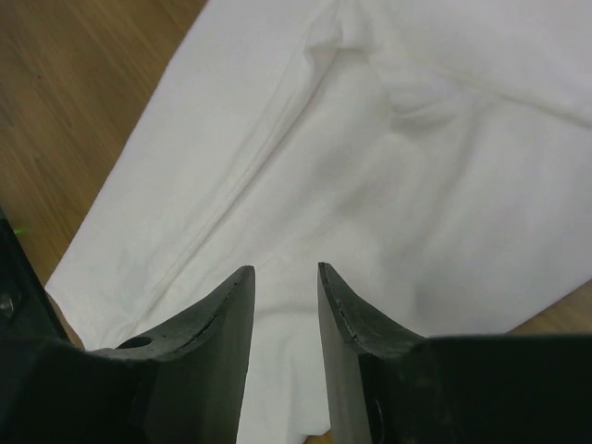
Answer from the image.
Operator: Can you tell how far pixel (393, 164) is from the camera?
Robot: ~0.186 m.
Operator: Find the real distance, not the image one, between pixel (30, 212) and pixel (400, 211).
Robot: ~0.407 m.
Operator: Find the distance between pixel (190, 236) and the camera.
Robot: ~0.271 m.
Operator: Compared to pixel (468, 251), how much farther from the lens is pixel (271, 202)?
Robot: ~0.053 m.
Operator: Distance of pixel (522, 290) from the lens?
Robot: ~0.164 m.
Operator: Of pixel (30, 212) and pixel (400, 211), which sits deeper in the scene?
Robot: Pixel (30, 212).
